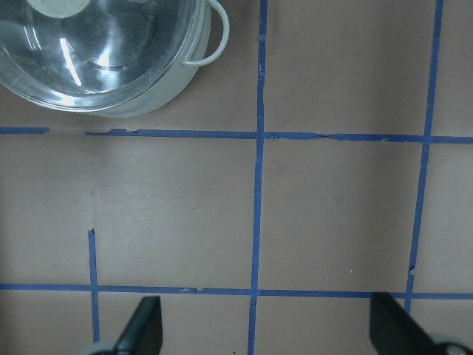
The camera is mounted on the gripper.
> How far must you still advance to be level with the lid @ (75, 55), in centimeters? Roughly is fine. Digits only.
27
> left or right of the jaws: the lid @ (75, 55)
left
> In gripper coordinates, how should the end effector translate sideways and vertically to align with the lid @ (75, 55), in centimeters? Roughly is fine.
left by 21 / up by 18
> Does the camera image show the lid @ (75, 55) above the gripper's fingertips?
yes
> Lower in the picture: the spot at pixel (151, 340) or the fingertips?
the spot at pixel (151, 340)
